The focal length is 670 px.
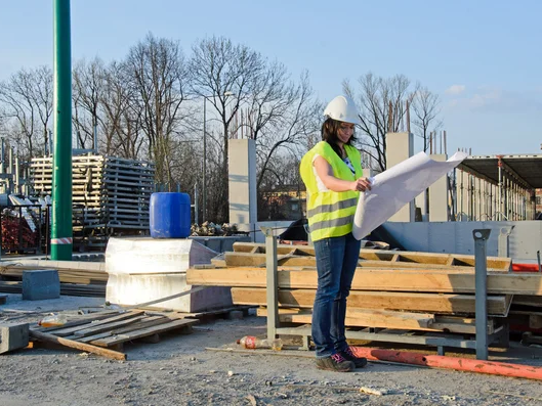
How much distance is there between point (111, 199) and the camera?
77.7ft

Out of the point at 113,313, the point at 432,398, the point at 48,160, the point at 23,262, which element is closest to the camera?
the point at 432,398

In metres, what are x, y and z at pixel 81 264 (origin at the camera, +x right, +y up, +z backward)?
(-3.64, -1.18, -12.95)

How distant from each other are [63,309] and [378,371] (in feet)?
17.8

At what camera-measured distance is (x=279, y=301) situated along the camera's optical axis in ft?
19.1

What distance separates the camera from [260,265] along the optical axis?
20.2ft

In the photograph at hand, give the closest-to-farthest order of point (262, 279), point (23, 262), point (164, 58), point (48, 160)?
point (262, 279) < point (23, 262) < point (48, 160) < point (164, 58)

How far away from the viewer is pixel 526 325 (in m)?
5.90

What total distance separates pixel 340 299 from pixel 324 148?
113cm

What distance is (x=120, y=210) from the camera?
23764 mm

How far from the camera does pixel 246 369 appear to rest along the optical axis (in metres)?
5.06

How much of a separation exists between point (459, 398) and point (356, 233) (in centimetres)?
131

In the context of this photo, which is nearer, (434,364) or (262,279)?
(434,364)

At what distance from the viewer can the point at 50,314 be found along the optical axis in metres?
8.25

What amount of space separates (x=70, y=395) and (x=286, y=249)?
263 cm

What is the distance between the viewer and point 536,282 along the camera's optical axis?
4.94m

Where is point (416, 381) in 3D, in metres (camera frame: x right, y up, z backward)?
(1.00, -1.23, -4.60)

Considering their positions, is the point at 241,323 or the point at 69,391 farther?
the point at 241,323

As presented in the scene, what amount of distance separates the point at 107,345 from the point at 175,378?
1136mm

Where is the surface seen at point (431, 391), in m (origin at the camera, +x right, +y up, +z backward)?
(1.04, -1.22, -4.35)

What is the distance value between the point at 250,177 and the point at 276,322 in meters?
17.3

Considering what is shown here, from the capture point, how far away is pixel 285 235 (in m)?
17.1
